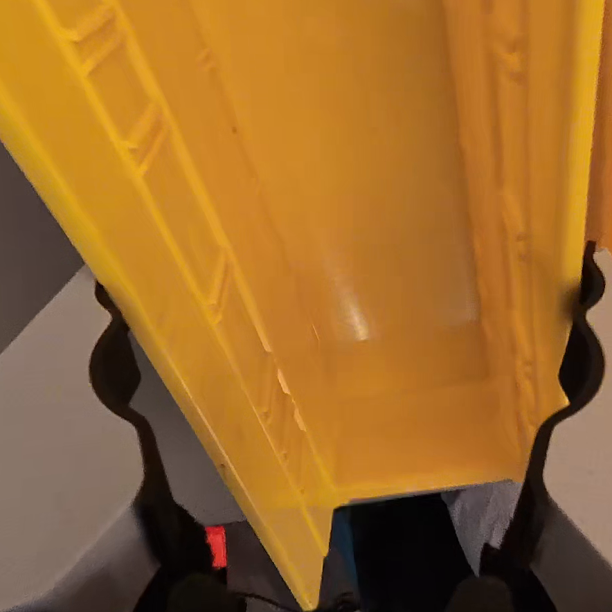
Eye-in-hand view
Which would the camera see as farther away: point x=416, y=211 or point x=243, y=381? Answer in a sentence. Of the two, point x=416, y=211 and point x=243, y=381, the farther is point x=416, y=211.
Which would the camera see as farther away: point x=409, y=220 or point x=236, y=183? Answer in a sentence. Of the two, point x=409, y=220 and point x=236, y=183, the farther is point x=409, y=220.
Which would the camera see as farther away: point x=345, y=231 or point x=195, y=25? Answer in a sentence. Of the two, point x=345, y=231 and point x=195, y=25, the farther is point x=345, y=231.
